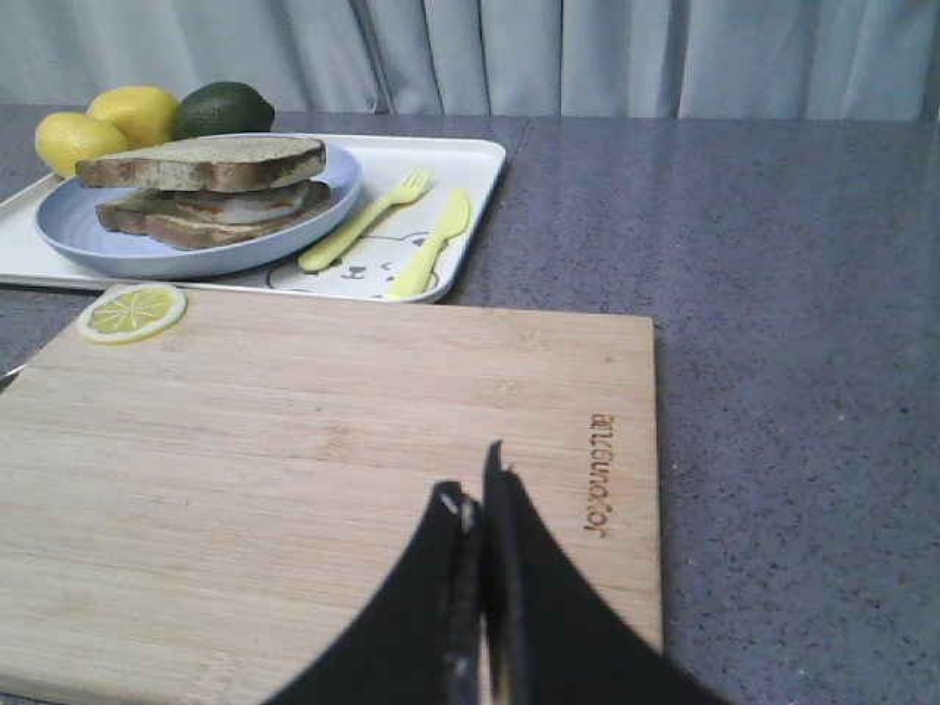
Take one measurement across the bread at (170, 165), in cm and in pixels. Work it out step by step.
Real size: about 16.4 cm
Endpoints: (76, 170), (324, 159)
Apparent size = sqrt((324 - 76)^2 + (170 - 159)^2) = 248 px
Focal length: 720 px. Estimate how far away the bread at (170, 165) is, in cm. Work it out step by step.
Distance from the camera = focal length * real size / apparent size = 720 * 16.4 / 248 = 47.6 cm
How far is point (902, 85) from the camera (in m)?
0.64
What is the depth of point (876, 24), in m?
0.61
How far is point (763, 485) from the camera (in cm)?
31.6
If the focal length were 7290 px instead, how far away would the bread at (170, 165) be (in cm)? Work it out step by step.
Distance from the camera = focal length * real size / apparent size = 7290 * 16.4 / 248 = 482.1 cm
